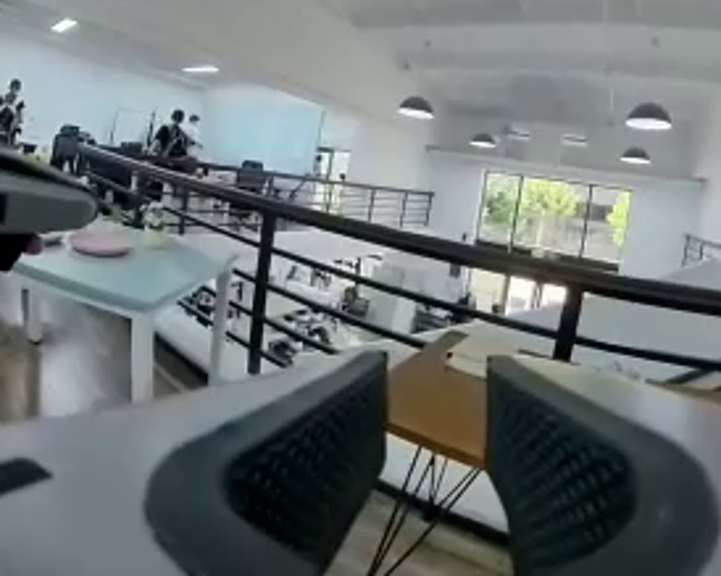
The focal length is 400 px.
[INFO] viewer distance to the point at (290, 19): 14.9 feet
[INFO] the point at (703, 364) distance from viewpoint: 3.3 feet
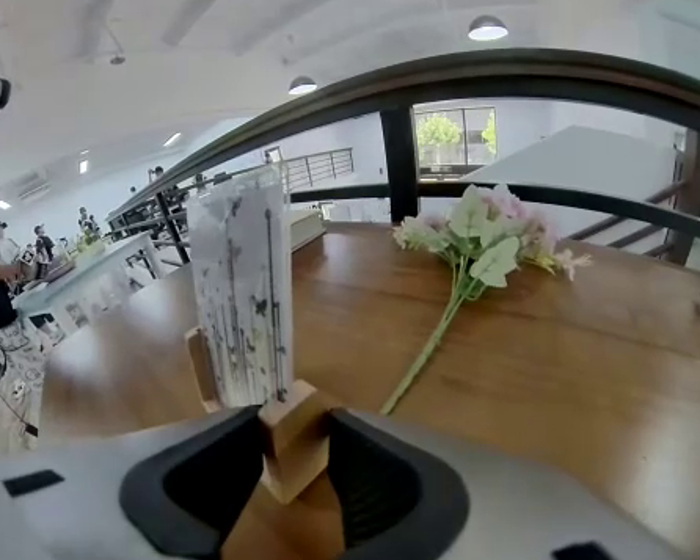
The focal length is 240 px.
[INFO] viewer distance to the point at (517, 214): 0.8 feet
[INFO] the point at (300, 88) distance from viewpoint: 11.3 feet
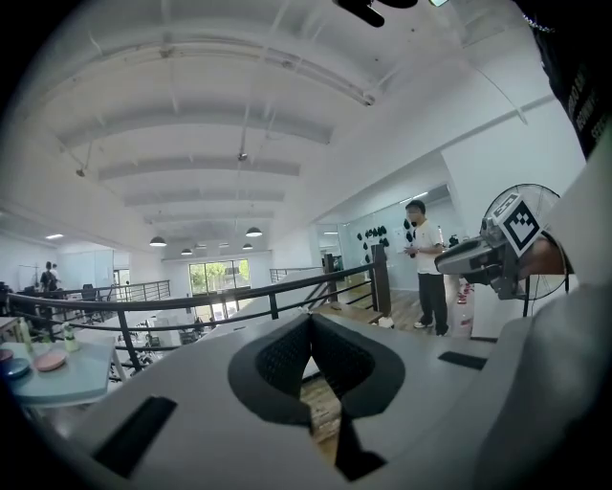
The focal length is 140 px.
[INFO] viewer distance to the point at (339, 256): 16.7 feet
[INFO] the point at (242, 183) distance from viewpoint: 13.2 feet
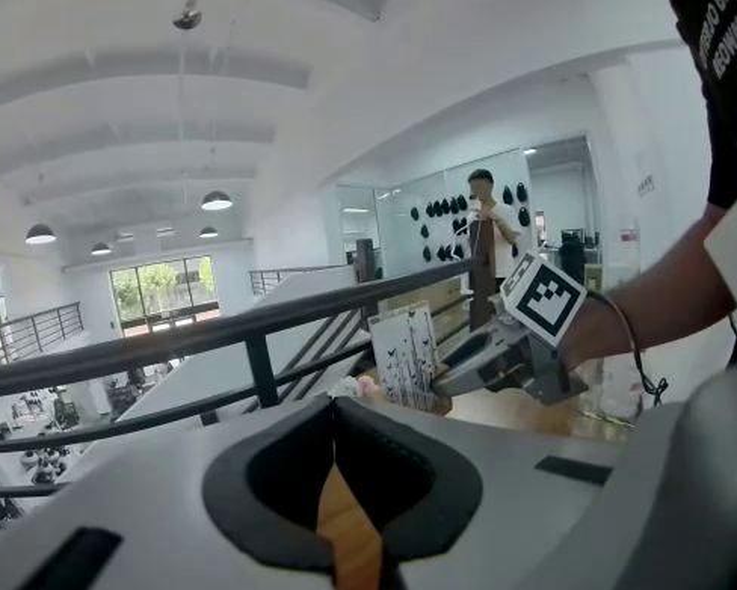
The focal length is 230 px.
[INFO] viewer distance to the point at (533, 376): 0.7 feet
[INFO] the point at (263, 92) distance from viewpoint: 8.1 feet
